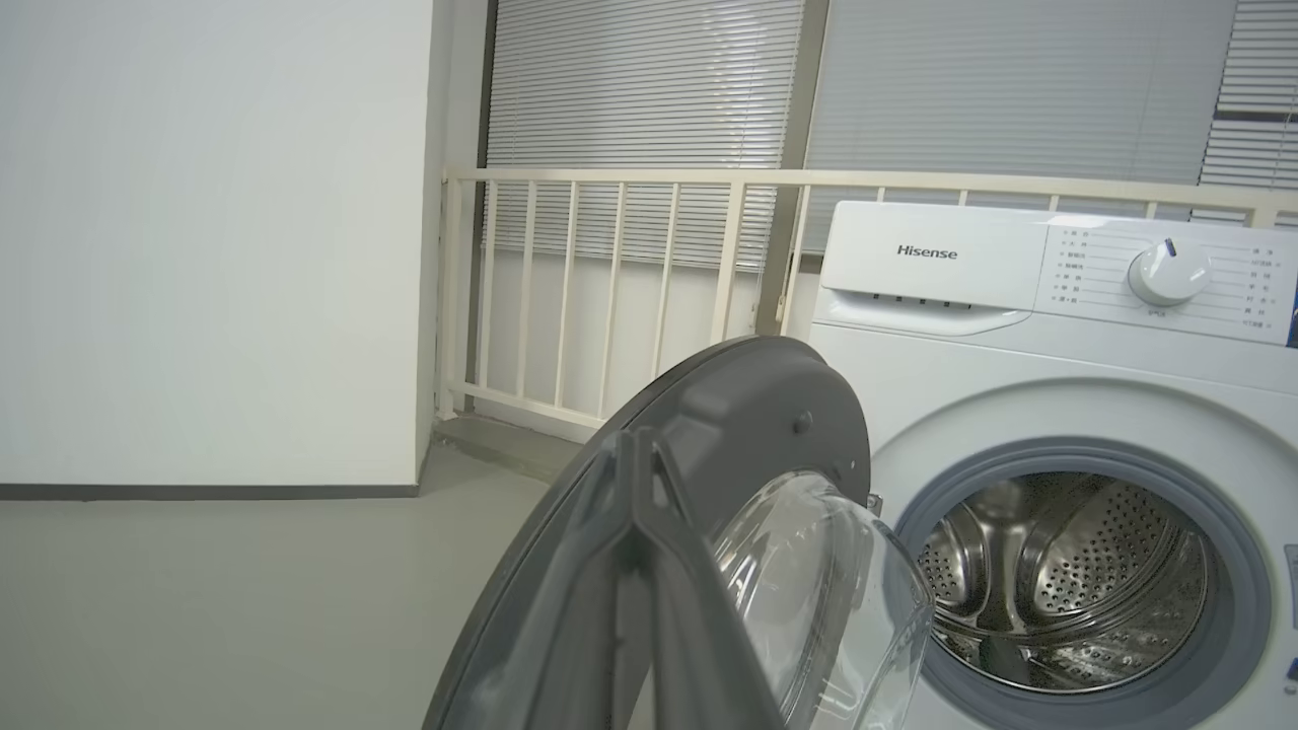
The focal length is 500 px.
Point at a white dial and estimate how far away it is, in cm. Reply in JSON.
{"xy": [1169, 272], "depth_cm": 37.9}
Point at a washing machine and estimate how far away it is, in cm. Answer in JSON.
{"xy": [1052, 343], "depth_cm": 41.8}
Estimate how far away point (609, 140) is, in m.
1.402
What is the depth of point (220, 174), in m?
0.949
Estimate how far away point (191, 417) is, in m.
0.998
